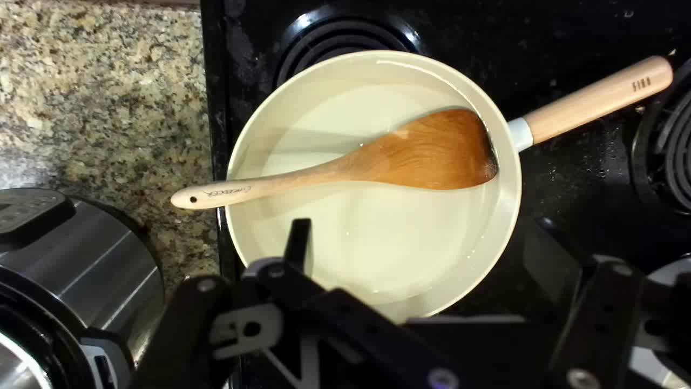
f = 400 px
The camera is separated from the wooden spatula at column 426, row 156 by 40.3 cm.
In camera coordinates, the cream frying pan at column 510, row 227 has a depth of 40.6 cm.
Measured point to point, the wooden spatula at column 426, row 156 and the cream frying pan at column 510, row 227 are 11.3 cm apart.
Measured in 3D, the distance from the surface at column 77, row 216 to the wooden handle at column 599, row 99 is 54.3 cm.
